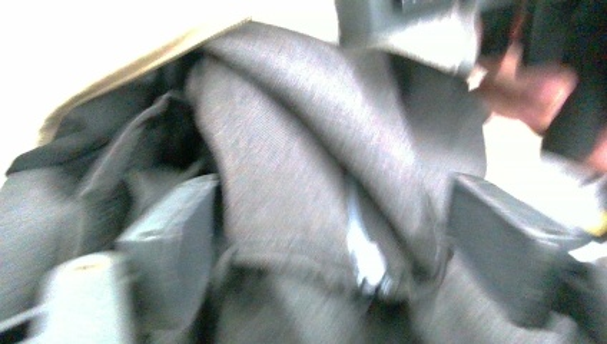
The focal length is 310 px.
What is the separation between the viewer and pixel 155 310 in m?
0.066

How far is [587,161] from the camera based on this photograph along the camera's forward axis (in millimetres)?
154

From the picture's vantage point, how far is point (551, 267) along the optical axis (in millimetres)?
65

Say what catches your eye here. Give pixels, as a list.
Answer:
- garment (301, 165)

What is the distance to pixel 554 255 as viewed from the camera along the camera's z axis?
0.065 metres

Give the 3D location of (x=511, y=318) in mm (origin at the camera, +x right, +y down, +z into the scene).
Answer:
(48, 34, 72)

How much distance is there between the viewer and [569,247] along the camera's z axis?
6.5 centimetres

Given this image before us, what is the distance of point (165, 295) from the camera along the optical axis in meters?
0.066

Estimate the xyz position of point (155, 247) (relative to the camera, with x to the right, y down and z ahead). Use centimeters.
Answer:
(-3.1, 1.6, 6.6)

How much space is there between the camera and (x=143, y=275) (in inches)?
2.57

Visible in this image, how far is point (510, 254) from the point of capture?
0.074m
